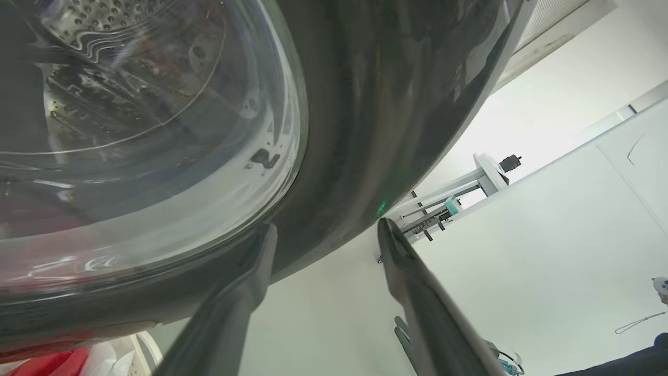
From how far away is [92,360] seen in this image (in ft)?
1.008
